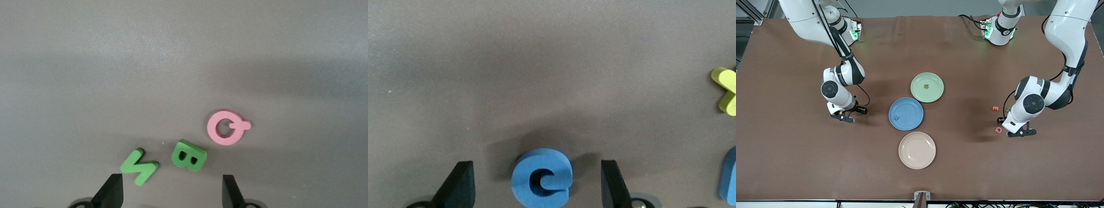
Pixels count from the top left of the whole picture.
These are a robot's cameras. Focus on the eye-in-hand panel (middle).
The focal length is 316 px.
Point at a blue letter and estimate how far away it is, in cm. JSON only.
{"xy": [542, 179], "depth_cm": 16.2}
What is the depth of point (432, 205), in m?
0.115
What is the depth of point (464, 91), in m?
0.160
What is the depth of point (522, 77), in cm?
15.9
